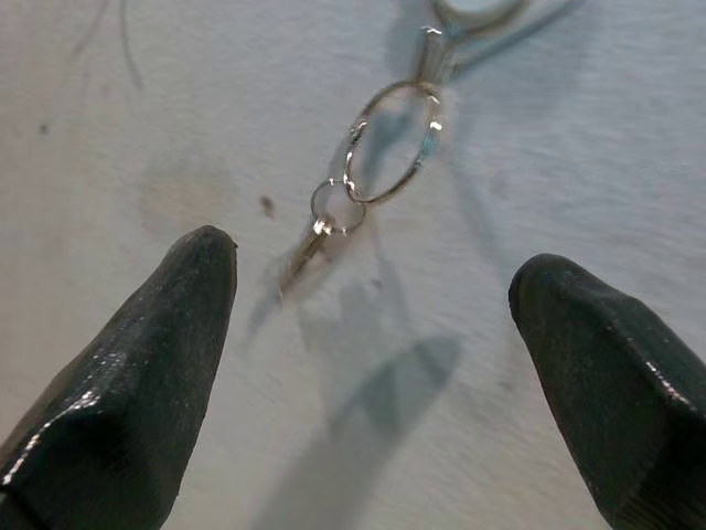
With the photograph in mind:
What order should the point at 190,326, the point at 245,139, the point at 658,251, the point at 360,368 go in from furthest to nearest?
the point at 245,139, the point at 360,368, the point at 658,251, the point at 190,326

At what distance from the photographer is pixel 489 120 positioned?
12.8 centimetres

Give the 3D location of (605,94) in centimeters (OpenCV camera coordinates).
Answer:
(6.1, -4.0, 11.2)

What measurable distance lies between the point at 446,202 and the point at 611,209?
0.045m

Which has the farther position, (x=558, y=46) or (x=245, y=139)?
(x=245, y=139)

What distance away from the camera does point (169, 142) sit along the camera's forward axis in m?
0.225

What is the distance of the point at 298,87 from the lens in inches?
6.71

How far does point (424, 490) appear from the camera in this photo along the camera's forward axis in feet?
0.500

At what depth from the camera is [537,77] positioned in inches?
4.72

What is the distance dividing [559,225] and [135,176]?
0.724 ft

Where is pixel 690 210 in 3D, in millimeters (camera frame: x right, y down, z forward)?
(76, -11, 103)

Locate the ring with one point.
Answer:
[388,145]

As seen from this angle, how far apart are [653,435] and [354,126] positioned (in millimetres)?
124

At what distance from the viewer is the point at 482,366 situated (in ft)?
0.446

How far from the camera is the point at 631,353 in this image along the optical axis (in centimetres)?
6.5

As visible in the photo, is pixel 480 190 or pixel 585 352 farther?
pixel 480 190

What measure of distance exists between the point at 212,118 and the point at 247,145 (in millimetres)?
28

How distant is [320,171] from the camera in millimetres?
167
